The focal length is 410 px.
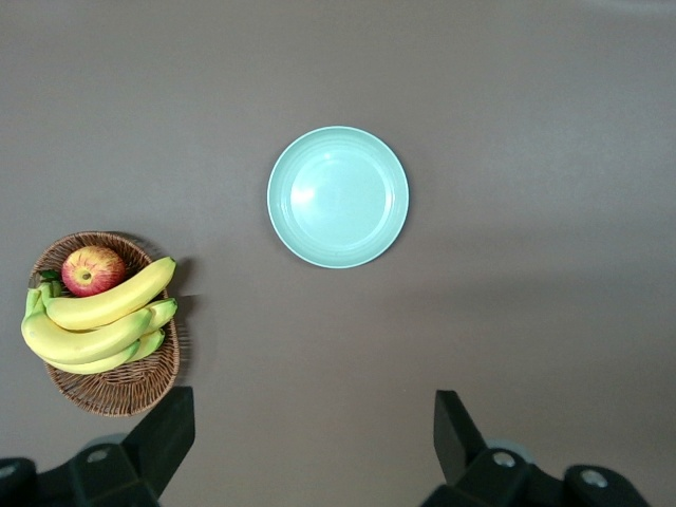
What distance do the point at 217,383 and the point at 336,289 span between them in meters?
0.238

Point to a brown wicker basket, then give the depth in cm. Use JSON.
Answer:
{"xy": [116, 386], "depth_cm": 62.3}

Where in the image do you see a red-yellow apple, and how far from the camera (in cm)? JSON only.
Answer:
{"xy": [93, 269], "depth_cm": 54.5}

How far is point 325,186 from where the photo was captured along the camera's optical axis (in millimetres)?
593

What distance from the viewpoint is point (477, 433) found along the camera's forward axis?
12.0 cm

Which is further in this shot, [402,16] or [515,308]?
[515,308]

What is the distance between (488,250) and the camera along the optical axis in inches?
23.85

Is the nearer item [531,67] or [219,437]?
[531,67]

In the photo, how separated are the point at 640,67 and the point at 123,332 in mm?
800

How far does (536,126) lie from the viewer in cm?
58.6

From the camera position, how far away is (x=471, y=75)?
22.80 inches

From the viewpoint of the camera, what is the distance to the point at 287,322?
2.038 ft

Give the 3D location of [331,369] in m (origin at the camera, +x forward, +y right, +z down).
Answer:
(0.628, -0.016, 0.170)

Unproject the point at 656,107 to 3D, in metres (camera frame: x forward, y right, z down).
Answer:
(0.582, 0.452, -0.216)

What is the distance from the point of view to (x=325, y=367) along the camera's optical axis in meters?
0.628

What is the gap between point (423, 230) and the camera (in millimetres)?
604

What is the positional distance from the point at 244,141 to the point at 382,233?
0.241 meters

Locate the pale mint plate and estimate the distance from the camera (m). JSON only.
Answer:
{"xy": [338, 196], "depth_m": 0.594}

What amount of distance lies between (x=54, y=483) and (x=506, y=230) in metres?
0.600
